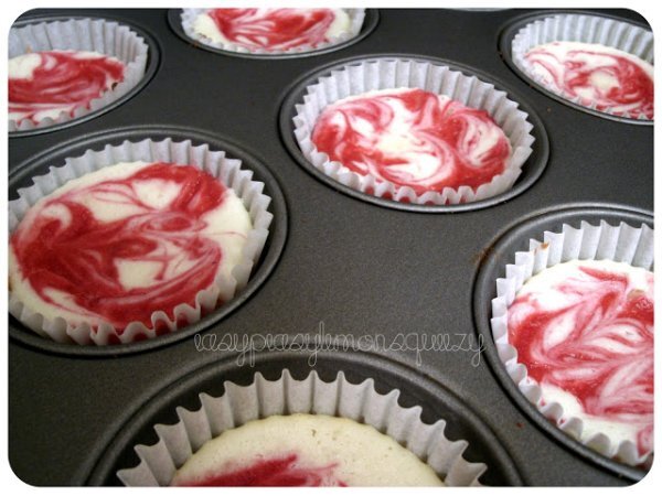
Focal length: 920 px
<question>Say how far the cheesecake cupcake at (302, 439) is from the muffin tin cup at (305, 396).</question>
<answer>0.8 cm</answer>
